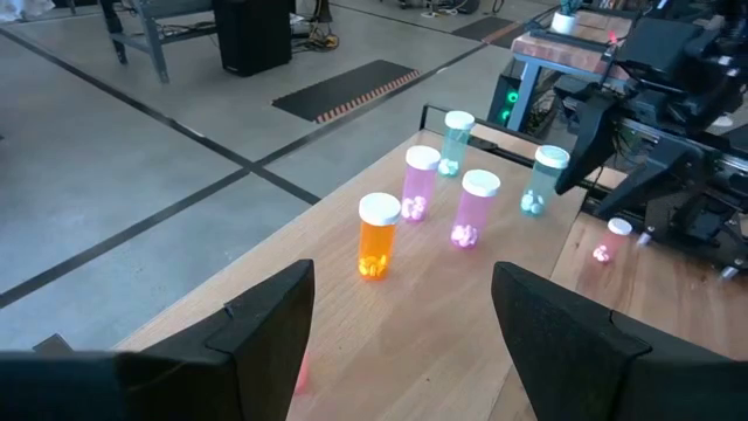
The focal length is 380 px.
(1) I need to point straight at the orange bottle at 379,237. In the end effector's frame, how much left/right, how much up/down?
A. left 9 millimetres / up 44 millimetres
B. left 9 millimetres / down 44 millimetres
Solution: B.
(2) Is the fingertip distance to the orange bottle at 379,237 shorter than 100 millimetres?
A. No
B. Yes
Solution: A.
